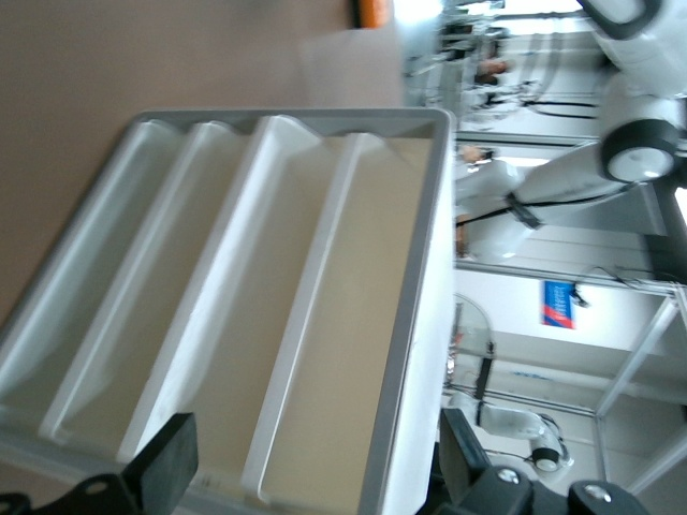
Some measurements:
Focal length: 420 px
Question: So how far away from us is the spot at pixel x=595, y=148 in this picture? Use mm. Leave out the unit.
Answer: 661

Question: So how far away from us is the spot at pixel x=389, y=383 in this picture? Use mm. Leave out the unit.
Answer: 215

Question: So how far away from us is the spot at pixel x=499, y=182 in this picture? Use mm. Leave out the unit.
Answer: 882

Question: So how far away from us is the spot at pixel x=413, y=136 in this picture? Use mm. Leave out the unit.
Answer: 306

Question: So how far away from us is the spot at pixel x=192, y=106 in this picture? Use mm. Leave out the unit.
Answer: 464

